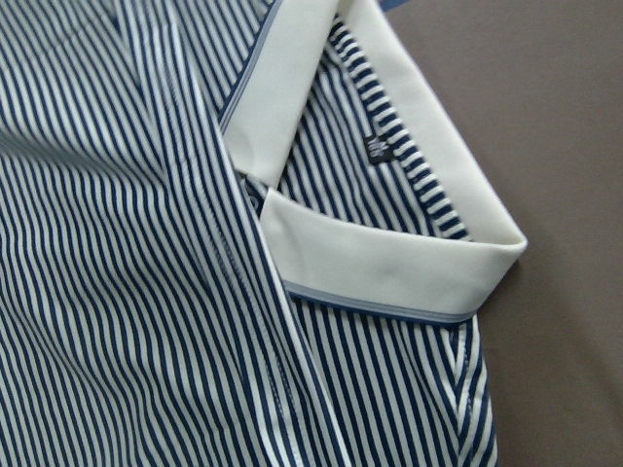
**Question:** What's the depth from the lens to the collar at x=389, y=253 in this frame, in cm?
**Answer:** Roughly 21.6 centimeters.

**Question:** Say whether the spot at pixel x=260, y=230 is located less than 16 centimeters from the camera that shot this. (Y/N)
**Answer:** N.

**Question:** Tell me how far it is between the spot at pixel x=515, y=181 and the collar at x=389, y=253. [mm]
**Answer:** Roughly 68 millimeters.

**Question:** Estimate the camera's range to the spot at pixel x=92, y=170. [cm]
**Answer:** Roughly 26.7 centimeters.

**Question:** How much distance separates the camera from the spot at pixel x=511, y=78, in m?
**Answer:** Roughly 0.218 meters.

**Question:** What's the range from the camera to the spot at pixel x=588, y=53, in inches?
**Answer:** Roughly 8.3 inches.

